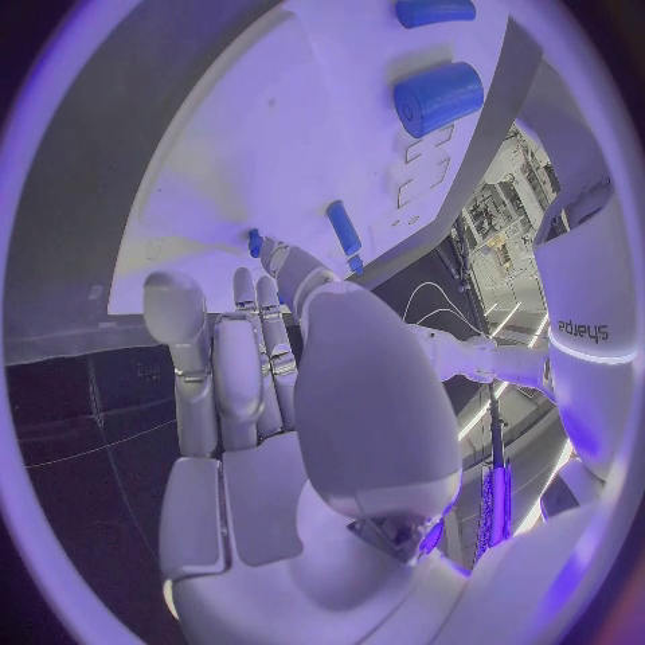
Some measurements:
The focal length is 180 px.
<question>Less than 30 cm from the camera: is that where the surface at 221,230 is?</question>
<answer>Yes</answer>
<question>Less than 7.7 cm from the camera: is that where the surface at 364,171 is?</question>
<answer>No</answer>
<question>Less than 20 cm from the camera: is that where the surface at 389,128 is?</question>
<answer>Yes</answer>
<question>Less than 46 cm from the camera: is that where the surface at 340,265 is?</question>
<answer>Yes</answer>
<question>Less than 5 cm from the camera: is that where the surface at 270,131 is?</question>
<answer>No</answer>
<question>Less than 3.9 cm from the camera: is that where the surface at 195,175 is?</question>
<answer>No</answer>
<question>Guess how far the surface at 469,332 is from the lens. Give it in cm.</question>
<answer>~64.3 cm</answer>
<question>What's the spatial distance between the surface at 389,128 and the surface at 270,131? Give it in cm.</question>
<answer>~9.3 cm</answer>
